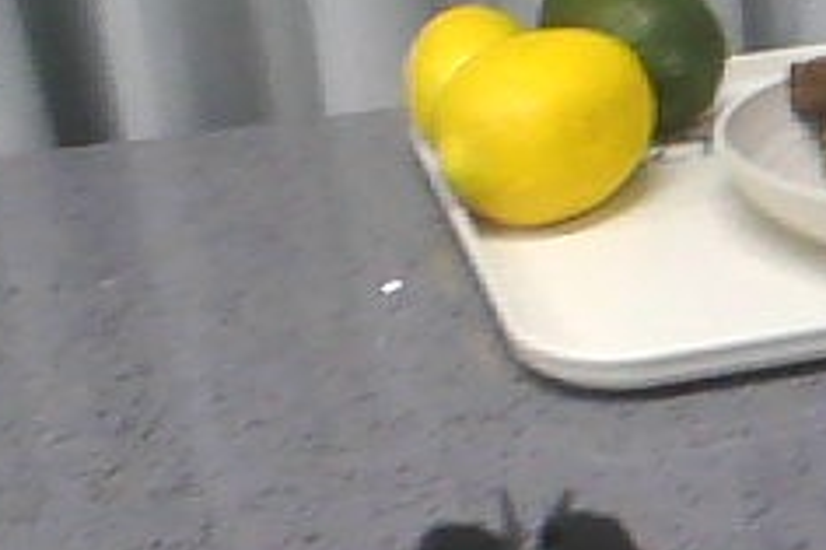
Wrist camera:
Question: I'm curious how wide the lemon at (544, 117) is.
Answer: 3 in.

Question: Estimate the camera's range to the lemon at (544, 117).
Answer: 22 in.

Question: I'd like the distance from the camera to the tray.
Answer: 20 in.

